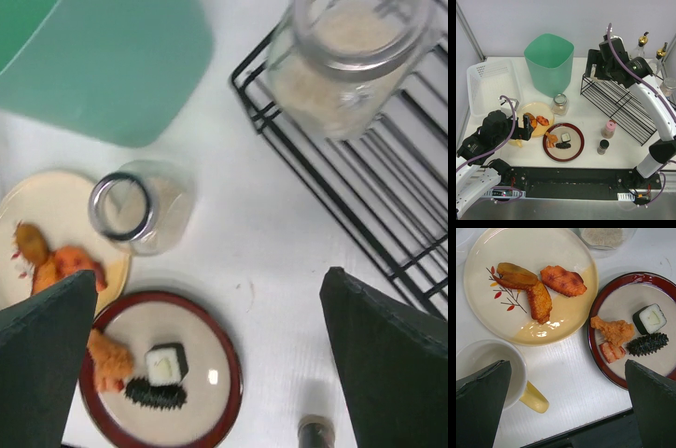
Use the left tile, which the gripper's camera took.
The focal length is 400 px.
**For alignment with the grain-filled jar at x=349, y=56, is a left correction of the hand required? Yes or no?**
No.

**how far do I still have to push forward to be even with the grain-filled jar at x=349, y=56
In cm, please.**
11.1 centimeters.

